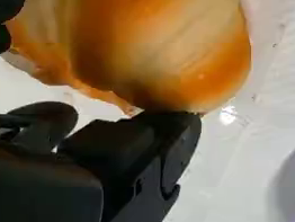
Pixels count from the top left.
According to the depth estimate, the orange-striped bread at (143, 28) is 13.2cm from the camera.
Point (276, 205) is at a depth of 23.7cm.
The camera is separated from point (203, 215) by 26.6cm.
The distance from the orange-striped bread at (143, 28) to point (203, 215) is 16.3cm.
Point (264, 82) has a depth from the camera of 17.9cm.
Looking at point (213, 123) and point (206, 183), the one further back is point (206, 183).
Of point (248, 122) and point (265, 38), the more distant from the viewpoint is point (248, 122).
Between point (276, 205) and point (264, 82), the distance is 8.6cm.
